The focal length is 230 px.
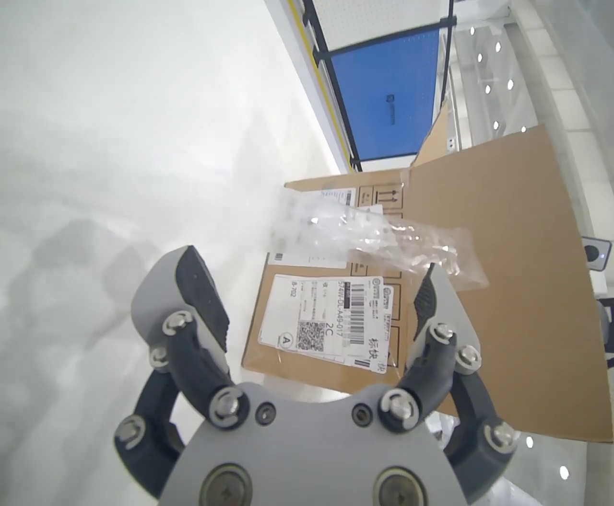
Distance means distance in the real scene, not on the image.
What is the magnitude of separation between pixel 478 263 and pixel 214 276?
8.54 inches

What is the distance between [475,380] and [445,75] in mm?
2872

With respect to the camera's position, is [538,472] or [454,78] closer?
[538,472]

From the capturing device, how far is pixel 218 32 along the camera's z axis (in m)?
0.196

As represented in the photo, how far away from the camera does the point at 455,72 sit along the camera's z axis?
4949 mm

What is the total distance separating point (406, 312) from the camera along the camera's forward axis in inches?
7.67

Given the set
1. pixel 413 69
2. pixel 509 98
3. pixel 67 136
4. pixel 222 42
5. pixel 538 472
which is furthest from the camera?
pixel 509 98

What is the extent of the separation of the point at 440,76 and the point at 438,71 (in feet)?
0.211

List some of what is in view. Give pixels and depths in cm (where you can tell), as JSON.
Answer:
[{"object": "box", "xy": [505, 306], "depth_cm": 14.9}, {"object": "clear plastic bag", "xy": [379, 240]}]

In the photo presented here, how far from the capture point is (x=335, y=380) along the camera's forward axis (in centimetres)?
19.5

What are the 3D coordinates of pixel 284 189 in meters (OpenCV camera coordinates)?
(-0.038, -0.087, 0.311)

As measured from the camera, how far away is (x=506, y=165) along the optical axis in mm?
183

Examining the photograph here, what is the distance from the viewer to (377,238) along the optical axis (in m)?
0.227

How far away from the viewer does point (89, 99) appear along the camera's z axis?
0.115m

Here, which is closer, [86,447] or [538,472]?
[86,447]

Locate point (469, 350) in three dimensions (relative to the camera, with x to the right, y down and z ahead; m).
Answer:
(0.054, 0.034, 0.077)

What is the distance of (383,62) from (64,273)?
2736mm

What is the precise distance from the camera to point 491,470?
5.1cm
